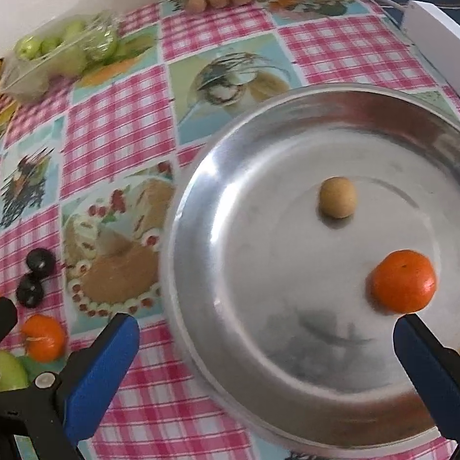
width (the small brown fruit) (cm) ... 2.4
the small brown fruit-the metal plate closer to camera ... metal plate
